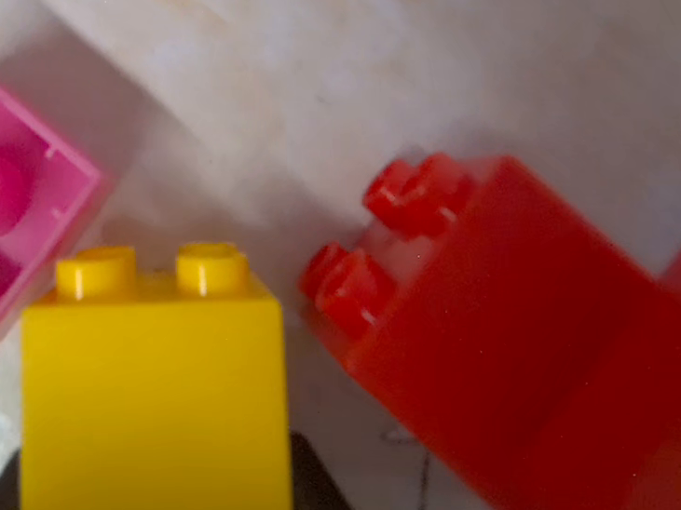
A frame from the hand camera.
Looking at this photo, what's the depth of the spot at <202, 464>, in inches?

3.1

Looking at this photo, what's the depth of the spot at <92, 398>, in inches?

2.9

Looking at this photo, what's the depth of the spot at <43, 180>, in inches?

3.7

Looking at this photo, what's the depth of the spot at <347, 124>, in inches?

4.4

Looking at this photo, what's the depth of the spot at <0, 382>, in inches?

4.0

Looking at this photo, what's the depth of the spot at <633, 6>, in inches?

4.8

